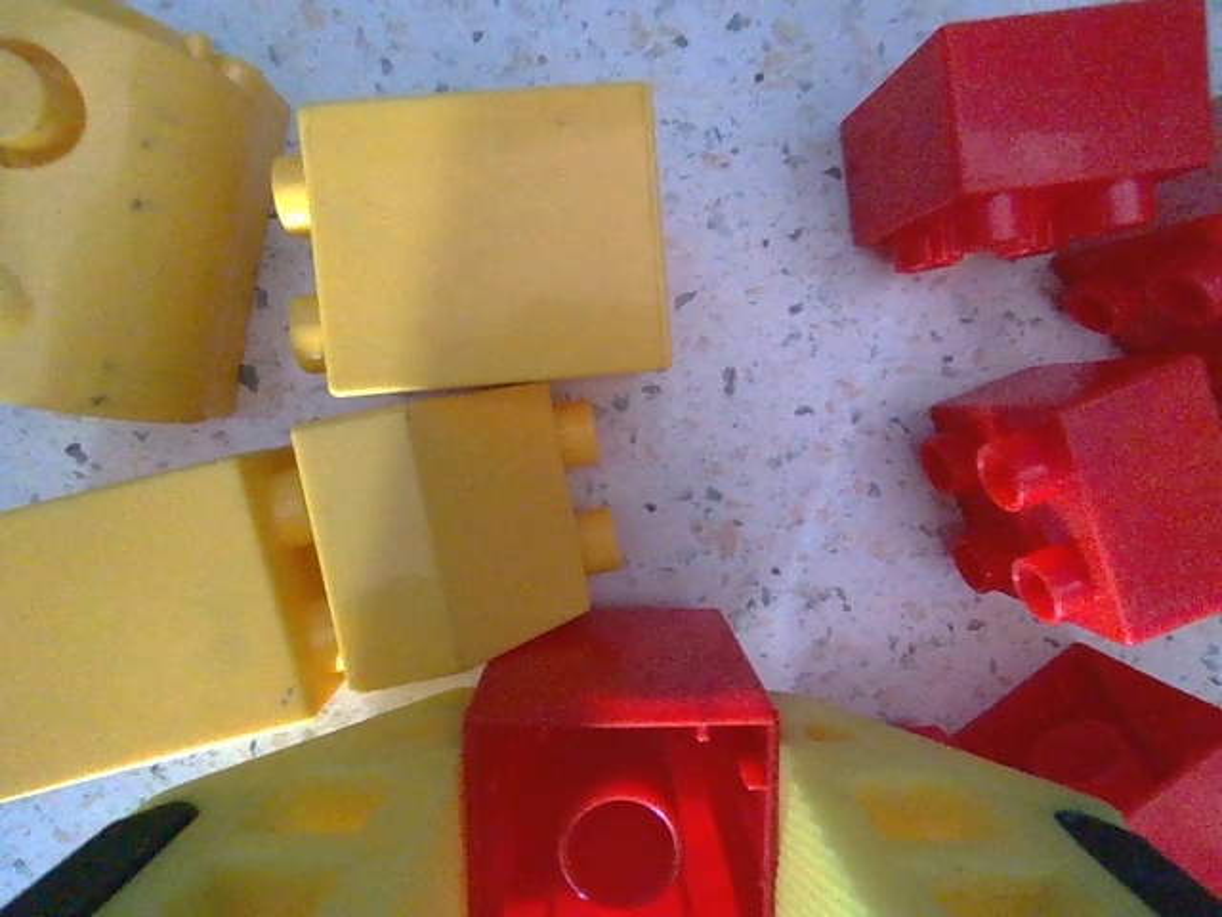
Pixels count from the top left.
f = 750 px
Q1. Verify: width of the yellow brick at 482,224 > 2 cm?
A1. yep

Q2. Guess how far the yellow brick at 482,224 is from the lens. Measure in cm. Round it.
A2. 8

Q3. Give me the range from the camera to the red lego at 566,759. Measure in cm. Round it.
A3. 8

